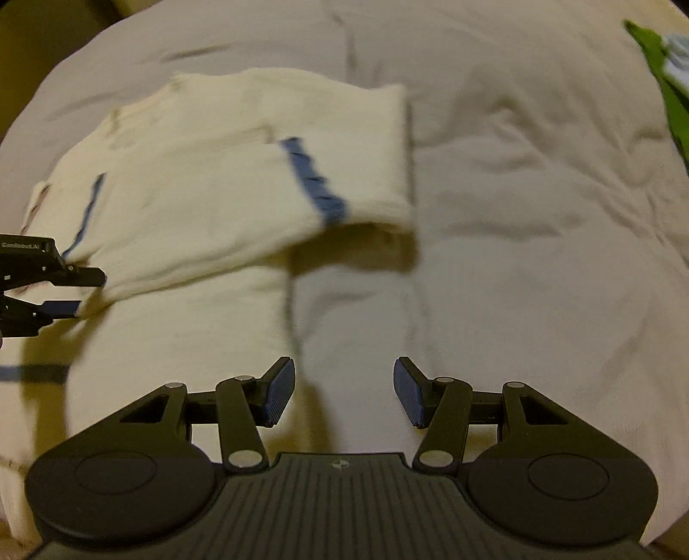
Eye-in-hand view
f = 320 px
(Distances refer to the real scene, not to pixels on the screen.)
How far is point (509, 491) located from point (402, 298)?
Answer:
about 15.4cm
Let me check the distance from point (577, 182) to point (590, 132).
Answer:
about 5.7cm
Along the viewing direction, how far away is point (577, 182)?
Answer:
about 19.3cm
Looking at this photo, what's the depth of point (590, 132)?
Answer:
about 18.8cm
